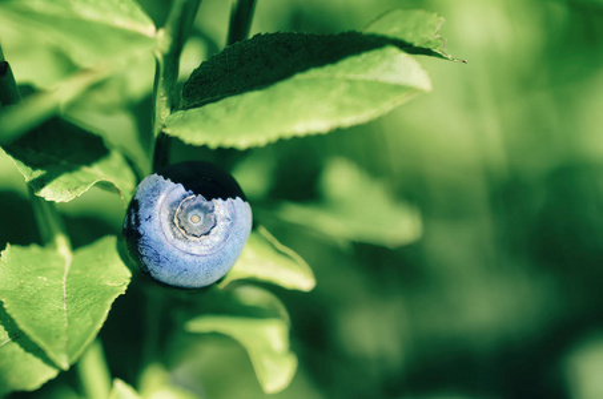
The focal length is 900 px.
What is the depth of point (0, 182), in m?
0.079
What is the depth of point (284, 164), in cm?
9.2
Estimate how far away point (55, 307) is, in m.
0.059
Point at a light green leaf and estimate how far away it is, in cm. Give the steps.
Location: (306, 103)
Edge pixels: (171, 134), (426, 73)
Size in pixels = √((426 − 171)² + (134 − 73)²) = 262 px
Actual size ≈ 1.6 cm
Depth = focal length × actual size ÷ size in pixels = 900 × 1.6 ÷ 262 = 5.5 cm
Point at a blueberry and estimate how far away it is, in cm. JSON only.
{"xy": [188, 225], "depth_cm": 6.2}
